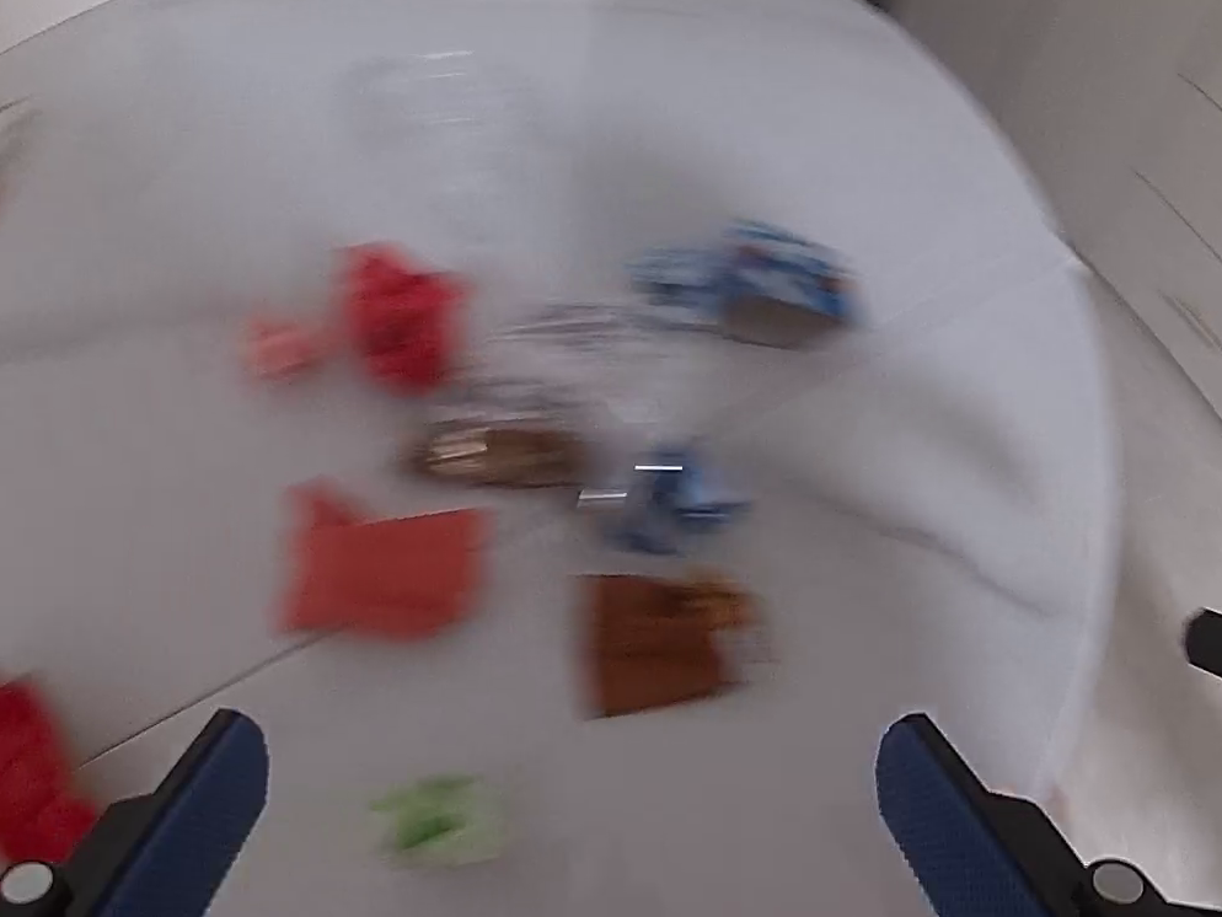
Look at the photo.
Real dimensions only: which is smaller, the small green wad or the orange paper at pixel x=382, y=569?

the small green wad

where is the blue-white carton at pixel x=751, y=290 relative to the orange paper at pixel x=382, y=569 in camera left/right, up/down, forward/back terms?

right by 146mm; up by 119mm; forward by 58mm

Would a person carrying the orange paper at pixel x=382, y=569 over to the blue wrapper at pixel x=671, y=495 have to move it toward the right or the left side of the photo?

right

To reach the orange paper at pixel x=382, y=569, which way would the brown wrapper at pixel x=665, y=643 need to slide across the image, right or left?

left

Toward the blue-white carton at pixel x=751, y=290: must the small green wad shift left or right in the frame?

right

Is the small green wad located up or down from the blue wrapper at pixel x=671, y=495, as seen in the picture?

down

